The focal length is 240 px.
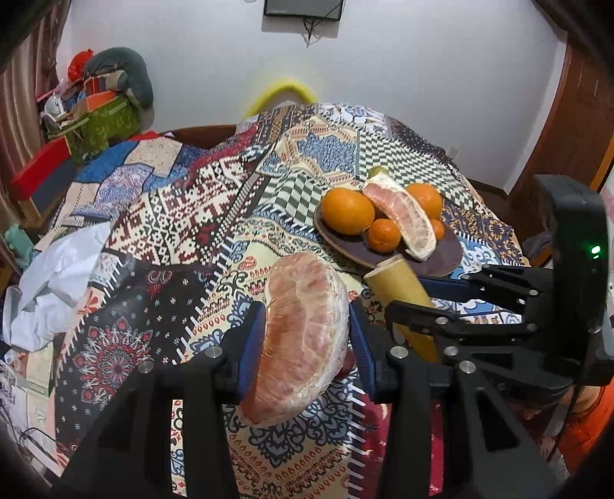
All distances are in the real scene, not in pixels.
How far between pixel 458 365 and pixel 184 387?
0.095 metres

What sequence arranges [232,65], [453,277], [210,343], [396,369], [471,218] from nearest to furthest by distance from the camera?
1. [396,369]
2. [210,343]
3. [453,277]
4. [471,218]
5. [232,65]

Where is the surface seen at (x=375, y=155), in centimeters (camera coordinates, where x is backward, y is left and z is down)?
(-45.5, -14.1, -19.3)

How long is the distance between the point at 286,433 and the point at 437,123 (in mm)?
1777

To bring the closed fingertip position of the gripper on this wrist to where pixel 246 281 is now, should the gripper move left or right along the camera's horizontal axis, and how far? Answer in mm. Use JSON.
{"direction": "left", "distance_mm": 49}

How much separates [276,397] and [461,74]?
180.0cm

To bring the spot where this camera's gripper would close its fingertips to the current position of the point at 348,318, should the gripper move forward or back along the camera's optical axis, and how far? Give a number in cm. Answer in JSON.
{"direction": "back", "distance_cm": 2.1}

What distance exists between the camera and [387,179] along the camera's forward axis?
0.278m

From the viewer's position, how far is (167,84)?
985 millimetres

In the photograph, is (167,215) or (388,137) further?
(388,137)

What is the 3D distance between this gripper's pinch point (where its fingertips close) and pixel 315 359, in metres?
0.040

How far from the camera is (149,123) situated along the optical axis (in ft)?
3.771

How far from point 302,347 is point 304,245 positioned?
0.525 ft

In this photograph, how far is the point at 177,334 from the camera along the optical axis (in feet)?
0.524

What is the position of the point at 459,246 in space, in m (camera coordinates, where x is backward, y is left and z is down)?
(-0.258, -0.195, -0.002)

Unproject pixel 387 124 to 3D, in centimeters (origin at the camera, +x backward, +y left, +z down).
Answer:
(-55.0, -21.6, -33.1)

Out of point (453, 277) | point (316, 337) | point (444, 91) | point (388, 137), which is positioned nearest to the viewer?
point (316, 337)

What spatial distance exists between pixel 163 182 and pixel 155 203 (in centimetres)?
47.8

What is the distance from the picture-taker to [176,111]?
1139mm

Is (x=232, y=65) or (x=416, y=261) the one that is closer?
(x=416, y=261)

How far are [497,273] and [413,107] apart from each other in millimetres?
1514

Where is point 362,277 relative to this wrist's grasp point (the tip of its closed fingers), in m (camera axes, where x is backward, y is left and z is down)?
(-0.105, -0.056, -0.005)

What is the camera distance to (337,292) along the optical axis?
0.373 feet

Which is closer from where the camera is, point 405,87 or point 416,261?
point 416,261

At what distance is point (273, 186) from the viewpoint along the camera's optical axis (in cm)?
31.5

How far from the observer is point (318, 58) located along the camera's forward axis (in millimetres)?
1001

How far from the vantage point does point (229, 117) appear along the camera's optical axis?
48.87 inches
